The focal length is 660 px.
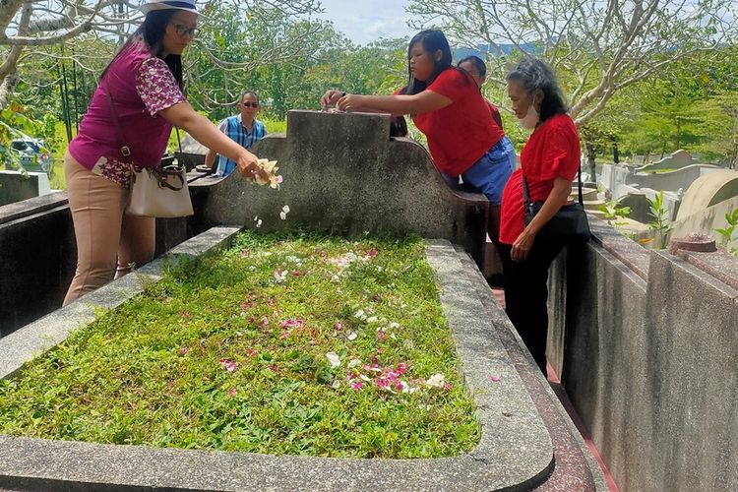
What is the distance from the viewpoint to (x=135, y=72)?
3123 mm

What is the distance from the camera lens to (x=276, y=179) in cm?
314

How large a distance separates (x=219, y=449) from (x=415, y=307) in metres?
1.53

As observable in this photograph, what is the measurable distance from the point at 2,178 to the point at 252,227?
5.88m

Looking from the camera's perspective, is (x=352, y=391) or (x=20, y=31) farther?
(x=20, y=31)

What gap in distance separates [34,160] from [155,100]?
4.03m

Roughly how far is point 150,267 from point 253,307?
2.64 ft

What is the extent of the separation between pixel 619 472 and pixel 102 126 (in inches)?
117

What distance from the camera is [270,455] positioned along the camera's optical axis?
1.76 m

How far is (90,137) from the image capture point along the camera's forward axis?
10.9 feet

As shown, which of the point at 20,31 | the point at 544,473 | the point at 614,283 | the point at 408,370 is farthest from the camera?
the point at 20,31

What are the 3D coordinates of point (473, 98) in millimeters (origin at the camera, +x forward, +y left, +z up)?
(4488, -709, 995)

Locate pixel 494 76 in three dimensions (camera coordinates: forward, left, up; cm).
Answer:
(1109, -210, 284)

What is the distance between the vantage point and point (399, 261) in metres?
4.18

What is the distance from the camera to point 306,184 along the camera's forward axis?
16.4 feet

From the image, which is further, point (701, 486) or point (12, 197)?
point (12, 197)

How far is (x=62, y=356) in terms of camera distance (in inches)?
95.0

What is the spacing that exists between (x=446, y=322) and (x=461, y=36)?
789 centimetres

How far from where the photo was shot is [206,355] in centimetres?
257

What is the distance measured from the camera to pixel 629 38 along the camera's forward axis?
869 cm

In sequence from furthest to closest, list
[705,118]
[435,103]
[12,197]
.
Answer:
[705,118]
[12,197]
[435,103]

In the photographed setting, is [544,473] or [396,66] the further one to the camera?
[396,66]

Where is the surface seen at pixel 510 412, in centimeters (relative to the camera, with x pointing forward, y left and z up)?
(205, -44, -52)
